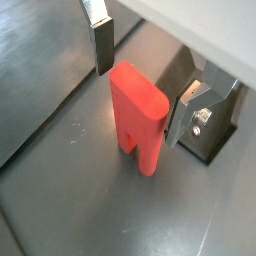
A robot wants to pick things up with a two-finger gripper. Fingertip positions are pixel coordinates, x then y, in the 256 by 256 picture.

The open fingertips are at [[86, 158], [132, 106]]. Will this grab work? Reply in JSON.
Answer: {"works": false, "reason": "finger_hits_object"}

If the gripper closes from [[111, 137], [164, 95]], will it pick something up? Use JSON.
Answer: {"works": true}

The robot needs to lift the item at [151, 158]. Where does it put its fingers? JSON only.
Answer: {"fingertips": [[103, 101], [173, 136]]}

